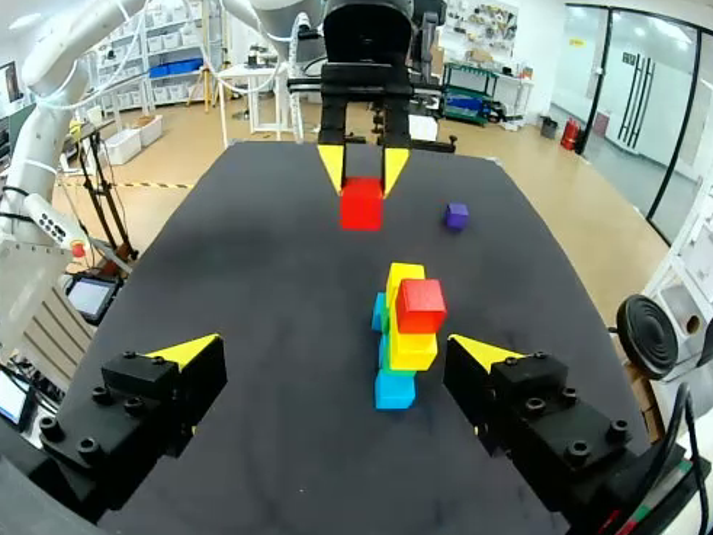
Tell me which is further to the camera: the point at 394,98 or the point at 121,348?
the point at 121,348

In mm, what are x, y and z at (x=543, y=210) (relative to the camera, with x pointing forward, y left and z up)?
(2074, -1485, 411)

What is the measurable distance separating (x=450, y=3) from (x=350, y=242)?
15.059 feet

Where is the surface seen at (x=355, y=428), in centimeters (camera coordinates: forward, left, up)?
(25.1, 0.0, -14.6)

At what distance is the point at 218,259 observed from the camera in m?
0.387

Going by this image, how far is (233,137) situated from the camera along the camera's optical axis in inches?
103.42

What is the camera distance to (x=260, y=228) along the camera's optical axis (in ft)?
1.443

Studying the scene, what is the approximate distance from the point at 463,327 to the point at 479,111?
14.049 feet

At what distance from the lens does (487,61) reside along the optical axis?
345.0 cm

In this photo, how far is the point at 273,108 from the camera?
312.7 cm

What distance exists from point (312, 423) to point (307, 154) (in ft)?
1.815

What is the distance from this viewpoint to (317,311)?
343 mm

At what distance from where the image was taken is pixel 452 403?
27.2 cm

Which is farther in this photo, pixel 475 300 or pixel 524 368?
pixel 475 300

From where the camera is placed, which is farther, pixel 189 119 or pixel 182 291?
pixel 189 119

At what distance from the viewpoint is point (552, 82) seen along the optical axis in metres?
3.525

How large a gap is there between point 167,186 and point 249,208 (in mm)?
1933

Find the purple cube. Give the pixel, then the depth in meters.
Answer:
[456,215], 0.469 meters
